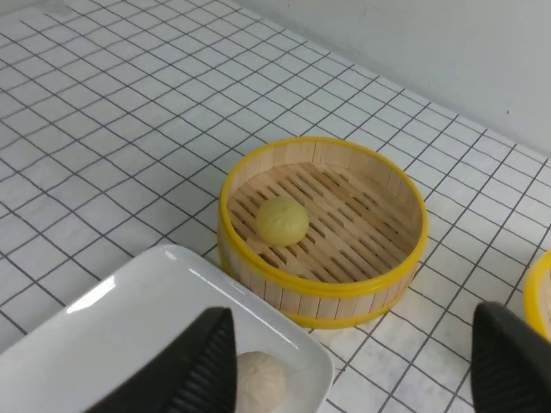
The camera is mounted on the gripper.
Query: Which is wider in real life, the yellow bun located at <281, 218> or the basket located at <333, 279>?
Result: the basket
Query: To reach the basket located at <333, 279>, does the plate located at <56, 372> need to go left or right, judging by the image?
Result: right
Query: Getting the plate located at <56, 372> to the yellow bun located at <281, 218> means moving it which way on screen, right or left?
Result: right
